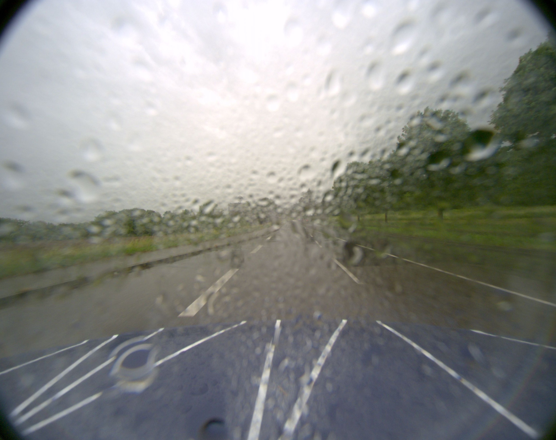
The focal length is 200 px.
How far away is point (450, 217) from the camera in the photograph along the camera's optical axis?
2973 centimetres

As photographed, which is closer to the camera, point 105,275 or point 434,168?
point 105,275

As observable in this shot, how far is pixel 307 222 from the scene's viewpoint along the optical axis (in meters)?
42.4

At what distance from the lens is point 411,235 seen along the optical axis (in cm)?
1369

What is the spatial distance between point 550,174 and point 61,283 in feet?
249

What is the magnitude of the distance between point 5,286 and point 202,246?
241 inches

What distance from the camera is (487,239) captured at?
957cm

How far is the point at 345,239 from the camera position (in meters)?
13.9

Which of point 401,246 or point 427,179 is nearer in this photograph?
point 401,246

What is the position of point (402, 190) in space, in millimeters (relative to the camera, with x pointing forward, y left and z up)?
(27581, -17424, 4479)

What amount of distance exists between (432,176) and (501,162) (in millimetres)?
4690

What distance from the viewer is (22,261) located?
6980 millimetres

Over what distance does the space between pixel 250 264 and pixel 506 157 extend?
22.4 meters

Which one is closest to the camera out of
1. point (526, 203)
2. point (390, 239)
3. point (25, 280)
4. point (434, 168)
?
point (25, 280)

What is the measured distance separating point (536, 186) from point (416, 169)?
52.8m

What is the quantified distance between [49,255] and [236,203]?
1332 cm

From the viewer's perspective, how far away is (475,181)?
644 inches

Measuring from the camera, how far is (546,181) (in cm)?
4354

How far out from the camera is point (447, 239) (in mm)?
11090

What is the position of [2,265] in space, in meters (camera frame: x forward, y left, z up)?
(6.55, 9.29, -1.45)

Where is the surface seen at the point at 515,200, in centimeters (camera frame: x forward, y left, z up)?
(4976, -6014, 556)

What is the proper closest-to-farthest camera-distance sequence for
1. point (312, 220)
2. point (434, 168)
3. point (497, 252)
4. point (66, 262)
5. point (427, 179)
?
point (66, 262), point (497, 252), point (434, 168), point (427, 179), point (312, 220)

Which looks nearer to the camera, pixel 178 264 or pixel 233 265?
pixel 233 265
